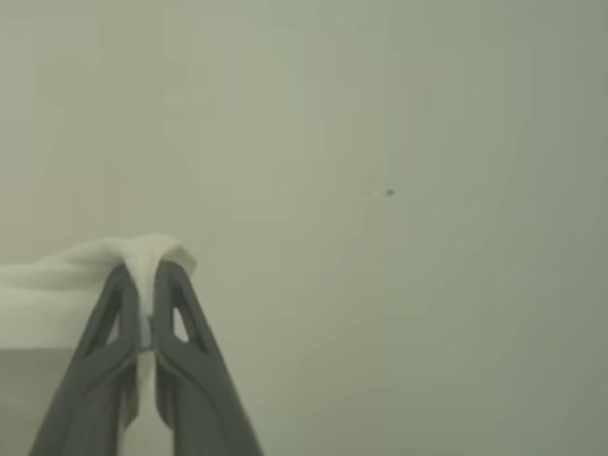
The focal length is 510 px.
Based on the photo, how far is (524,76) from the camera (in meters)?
0.429

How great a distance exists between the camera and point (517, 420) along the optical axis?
1.515ft

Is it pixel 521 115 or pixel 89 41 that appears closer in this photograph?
pixel 89 41

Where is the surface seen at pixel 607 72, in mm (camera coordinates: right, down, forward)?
(220, -114, 444)

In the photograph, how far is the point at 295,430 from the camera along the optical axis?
16.26 inches

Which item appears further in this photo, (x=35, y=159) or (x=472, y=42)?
(x=472, y=42)

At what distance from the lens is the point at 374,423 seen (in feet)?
1.410

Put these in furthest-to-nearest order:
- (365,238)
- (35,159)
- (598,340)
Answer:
(598,340)
(365,238)
(35,159)

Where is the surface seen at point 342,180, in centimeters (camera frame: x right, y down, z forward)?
(2.7, -3.6, 39.9)

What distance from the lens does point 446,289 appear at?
0.429 meters

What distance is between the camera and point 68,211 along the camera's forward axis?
346 mm

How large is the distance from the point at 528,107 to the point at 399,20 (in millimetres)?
118

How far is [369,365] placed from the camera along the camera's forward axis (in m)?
0.422

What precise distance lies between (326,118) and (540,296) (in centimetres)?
22.3

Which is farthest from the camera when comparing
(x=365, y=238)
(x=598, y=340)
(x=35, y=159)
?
(x=598, y=340)

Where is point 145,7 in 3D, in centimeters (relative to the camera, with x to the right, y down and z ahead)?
(-11.1, -15.8, 35.0)

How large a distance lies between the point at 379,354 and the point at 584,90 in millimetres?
250

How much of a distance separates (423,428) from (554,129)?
25.4 centimetres

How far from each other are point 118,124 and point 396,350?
280 mm

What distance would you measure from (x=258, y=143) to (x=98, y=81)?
12.5 cm

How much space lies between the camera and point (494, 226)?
43.3 cm

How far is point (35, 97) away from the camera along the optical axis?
0.333m

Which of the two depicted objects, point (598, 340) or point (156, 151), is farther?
point (598, 340)
